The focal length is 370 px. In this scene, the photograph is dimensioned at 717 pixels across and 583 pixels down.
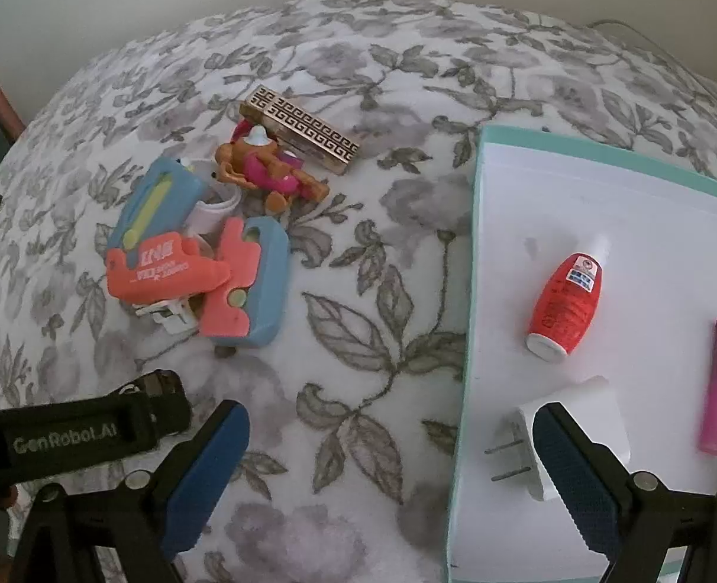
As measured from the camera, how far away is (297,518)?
142 millimetres

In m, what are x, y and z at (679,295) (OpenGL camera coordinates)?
(0.185, -0.001, -0.151)

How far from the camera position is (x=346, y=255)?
0.645 ft

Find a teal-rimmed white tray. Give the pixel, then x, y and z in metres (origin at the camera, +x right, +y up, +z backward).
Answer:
(505, 296), at (0.072, -0.002, -0.170)

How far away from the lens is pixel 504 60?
0.262 meters

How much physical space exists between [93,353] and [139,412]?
0.092m

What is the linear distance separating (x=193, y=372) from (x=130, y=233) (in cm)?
8.2

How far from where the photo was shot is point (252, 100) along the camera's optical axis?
0.197 m

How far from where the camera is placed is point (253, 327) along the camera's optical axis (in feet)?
0.546

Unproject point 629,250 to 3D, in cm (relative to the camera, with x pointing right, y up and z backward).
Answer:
(15.6, 2.5, -16.8)

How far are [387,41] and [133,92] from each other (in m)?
0.329

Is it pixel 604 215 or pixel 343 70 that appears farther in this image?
pixel 343 70

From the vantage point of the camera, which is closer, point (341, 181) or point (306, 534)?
point (306, 534)

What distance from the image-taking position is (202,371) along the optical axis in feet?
0.590

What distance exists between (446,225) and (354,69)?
0.185 m

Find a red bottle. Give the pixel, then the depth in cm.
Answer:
[565,296], 14.5 cm

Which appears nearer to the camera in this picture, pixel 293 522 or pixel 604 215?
pixel 293 522

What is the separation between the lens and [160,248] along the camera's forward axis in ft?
0.522

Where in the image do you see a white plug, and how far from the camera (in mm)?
(600, 416), 113 mm

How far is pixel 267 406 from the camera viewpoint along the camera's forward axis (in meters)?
0.167
